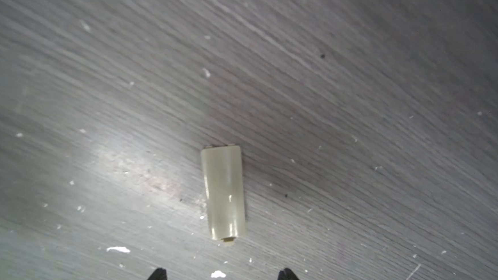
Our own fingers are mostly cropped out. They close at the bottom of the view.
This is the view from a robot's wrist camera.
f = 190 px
Prompt: Looking through the gripper camera, what's the vertical distance between the gripper's aim line and the small beige cover located at [223, 193]? No need to be exact.
Response: 2 centimeters up

Prompt: Suppose you drive the end effector forward by 3 centimeters. Would you still come up short of the small beige cover located at [223, 193]? True or false?
Response: True

